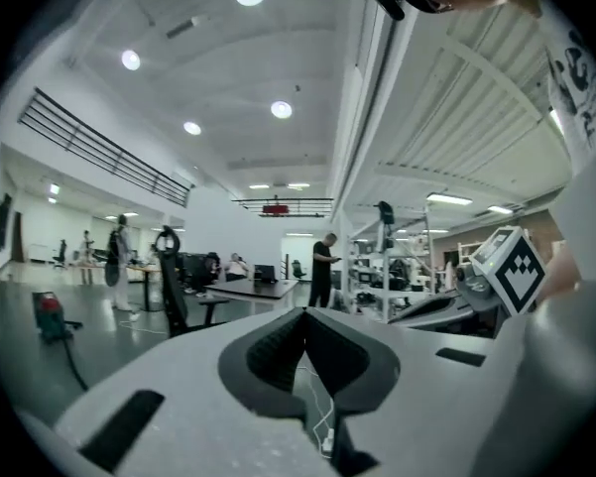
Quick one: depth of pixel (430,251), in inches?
Approximately 51.8 in.

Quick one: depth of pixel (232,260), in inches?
Approximately 159.2 in.

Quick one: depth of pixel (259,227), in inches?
Approximately 191.4 in.

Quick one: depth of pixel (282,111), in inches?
Approximately 133.8 in.

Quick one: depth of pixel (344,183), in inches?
Approximately 118.1 in.

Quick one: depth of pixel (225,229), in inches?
Approximately 188.3 in.

